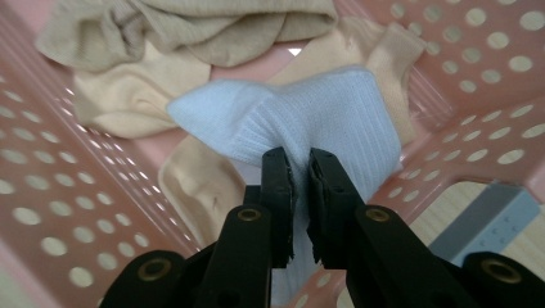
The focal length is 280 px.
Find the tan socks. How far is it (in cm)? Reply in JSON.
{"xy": [194, 31], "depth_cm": 15.9}
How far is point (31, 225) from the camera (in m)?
0.10
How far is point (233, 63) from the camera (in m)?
0.17
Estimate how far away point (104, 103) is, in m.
0.17
